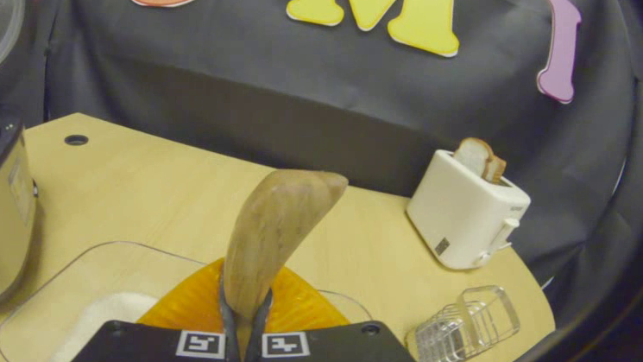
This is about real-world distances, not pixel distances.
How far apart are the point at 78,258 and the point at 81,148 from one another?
1.142ft

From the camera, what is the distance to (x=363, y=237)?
454mm

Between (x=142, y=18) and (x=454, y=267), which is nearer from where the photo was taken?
(x=454, y=267)

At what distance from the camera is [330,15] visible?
48.9 cm

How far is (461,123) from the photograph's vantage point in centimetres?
54.5

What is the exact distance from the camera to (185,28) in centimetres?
51.1

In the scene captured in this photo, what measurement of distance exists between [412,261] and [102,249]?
0.434 meters

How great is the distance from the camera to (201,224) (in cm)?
35.9

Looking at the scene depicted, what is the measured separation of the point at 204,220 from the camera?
36.8cm

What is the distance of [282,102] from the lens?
1.868 ft

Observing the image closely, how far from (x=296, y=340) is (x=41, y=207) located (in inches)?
15.68

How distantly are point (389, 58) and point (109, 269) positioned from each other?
601mm

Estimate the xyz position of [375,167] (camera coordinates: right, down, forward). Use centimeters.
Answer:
(12.2, -3.3, 62.2)

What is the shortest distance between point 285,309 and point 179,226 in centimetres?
29.5

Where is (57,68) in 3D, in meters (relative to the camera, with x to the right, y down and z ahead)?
(-0.832, -0.414, 0.547)

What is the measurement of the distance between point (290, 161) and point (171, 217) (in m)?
0.336

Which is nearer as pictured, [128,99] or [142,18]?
[142,18]

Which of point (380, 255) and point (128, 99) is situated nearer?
point (380, 255)

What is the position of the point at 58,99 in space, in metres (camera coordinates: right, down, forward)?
(-0.855, -0.300, 0.599)

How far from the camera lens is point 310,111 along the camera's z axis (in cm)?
57.3

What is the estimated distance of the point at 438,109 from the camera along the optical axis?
1.768 feet
